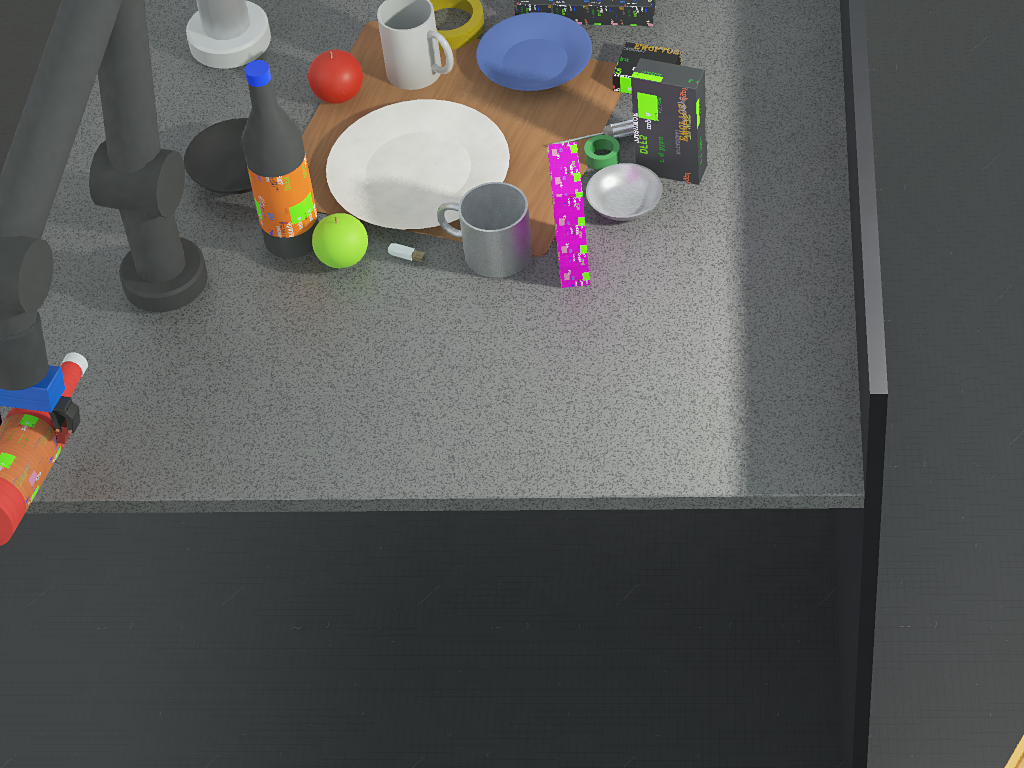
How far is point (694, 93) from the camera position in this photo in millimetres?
3125

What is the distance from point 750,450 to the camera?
9.688 ft

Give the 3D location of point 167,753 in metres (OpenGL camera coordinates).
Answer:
(-0.525, -0.563, -3.739)

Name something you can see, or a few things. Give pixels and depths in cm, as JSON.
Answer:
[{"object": "bowl", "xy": [624, 191], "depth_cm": 324.8}, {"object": "bottle", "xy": [277, 170], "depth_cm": 310.0}]

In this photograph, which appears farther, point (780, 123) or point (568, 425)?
point (780, 123)

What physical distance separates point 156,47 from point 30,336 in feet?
2.792

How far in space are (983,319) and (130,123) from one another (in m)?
1.750

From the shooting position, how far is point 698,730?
369.0 cm

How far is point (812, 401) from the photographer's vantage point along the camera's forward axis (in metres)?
2.994

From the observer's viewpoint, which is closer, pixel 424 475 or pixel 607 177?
pixel 424 475

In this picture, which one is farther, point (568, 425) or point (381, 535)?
point (381, 535)

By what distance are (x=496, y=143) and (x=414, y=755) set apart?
0.976 meters

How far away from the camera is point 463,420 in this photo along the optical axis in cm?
301.9

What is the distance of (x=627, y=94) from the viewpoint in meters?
3.374

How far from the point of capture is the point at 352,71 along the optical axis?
11.033ft

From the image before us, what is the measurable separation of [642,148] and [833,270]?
0.308 meters

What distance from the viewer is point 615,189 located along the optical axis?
127.97 inches

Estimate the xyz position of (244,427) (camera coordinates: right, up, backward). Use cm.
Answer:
(-33.1, -5.4, -304.0)
